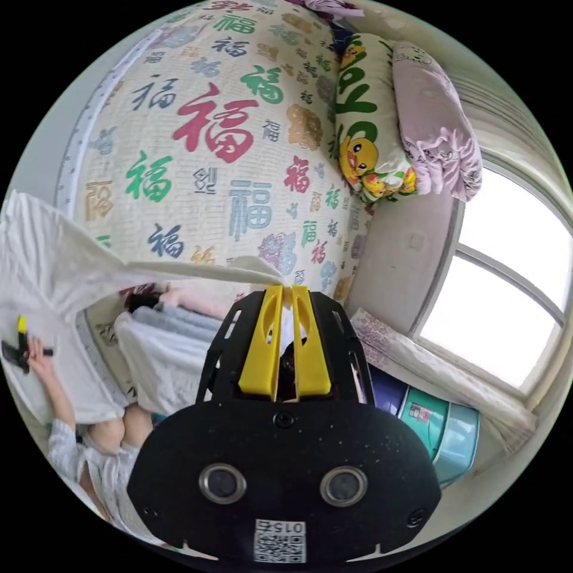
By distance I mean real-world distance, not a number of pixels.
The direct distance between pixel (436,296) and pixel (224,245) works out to 1.264 m.
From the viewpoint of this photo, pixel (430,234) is 0.802 m away.
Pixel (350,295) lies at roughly 1.274 m from the camera.
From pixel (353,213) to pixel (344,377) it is 1.038 m.
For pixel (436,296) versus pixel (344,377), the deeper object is pixel (436,296).
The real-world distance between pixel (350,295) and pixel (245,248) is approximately 1.019 m.
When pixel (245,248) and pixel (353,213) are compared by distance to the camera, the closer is pixel (245,248).
